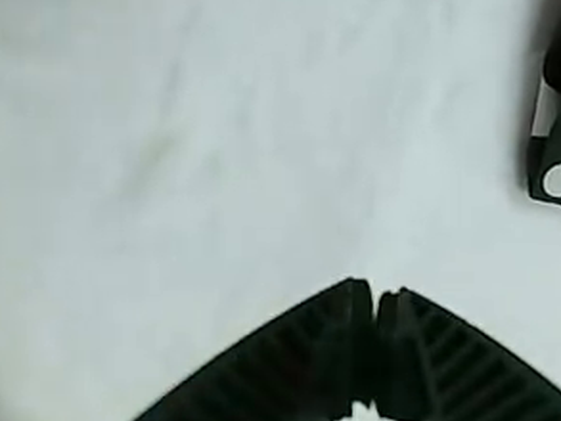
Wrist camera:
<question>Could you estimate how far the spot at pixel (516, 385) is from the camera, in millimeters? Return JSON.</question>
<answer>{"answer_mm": 106}</answer>
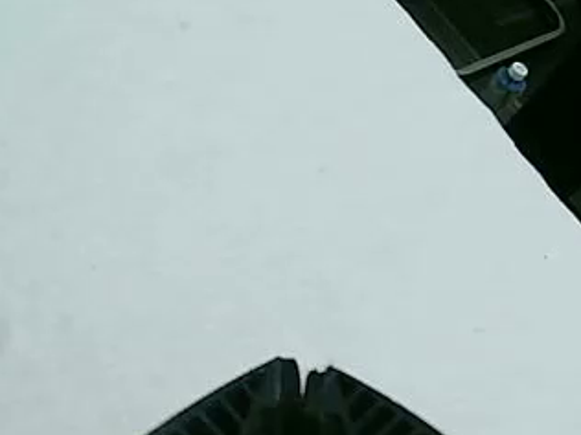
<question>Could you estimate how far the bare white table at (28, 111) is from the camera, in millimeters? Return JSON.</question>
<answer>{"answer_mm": 396}</answer>
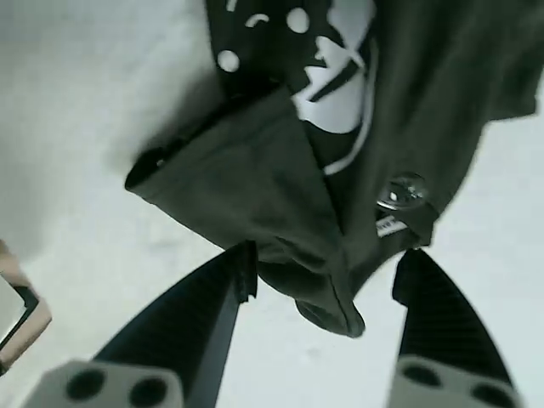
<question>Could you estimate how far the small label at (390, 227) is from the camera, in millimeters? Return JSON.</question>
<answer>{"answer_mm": 255}</answer>
